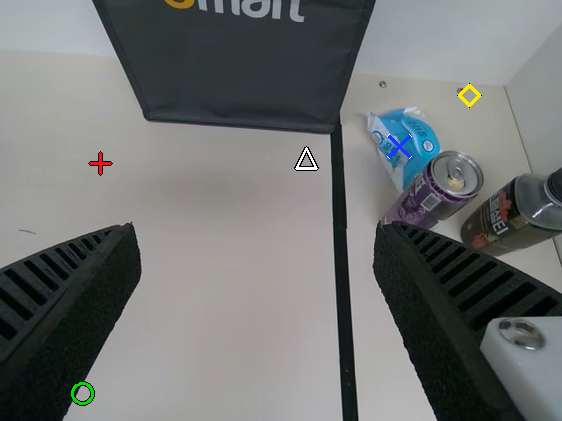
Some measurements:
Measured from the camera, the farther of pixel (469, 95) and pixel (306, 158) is pixel (469, 95).
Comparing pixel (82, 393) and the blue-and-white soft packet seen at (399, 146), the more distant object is the blue-and-white soft packet seen at (399, 146).
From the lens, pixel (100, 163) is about 19.2 inches away.
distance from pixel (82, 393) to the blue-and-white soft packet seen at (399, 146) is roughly 19.3 inches
